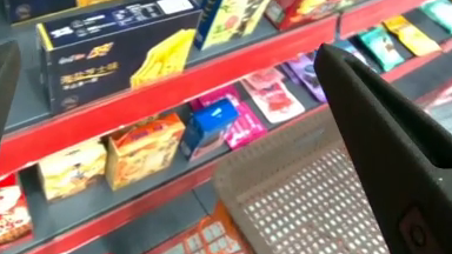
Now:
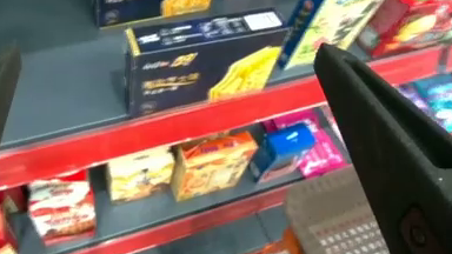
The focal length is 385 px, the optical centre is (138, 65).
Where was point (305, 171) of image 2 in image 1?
[231, 143]
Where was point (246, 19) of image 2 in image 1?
[159, 4]
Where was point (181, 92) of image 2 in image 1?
[102, 83]
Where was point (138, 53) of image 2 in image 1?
[51, 48]
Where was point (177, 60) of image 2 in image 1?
[93, 51]
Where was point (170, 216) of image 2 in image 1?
[110, 206]
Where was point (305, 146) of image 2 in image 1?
[229, 120]
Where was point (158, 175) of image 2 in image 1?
[91, 168]
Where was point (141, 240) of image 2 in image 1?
[84, 233]
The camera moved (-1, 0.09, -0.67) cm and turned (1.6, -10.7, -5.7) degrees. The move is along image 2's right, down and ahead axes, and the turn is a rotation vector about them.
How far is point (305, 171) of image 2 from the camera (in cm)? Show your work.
Same point in image 1: (231, 143)
Lens distortion: small
Corrected for the turn = (231, 143) rotated by (-1.6, 10.7, 5.7) degrees = (303, 173)
Disparity in x = 303 − 305 = -2 px, too small to triangulate
Depth ≈ 89.4 cm
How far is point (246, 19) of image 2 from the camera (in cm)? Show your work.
Same point in image 1: (159, 4)
Lens distortion: small
Corrected for the turn = (159, 4) rotated by (-1.6, 10.7, 5.7) degrees = (238, 19)
Disparity in x = 238 − 246 = -8 px, too small to triangulate
Depth ≈ 38.5 cm
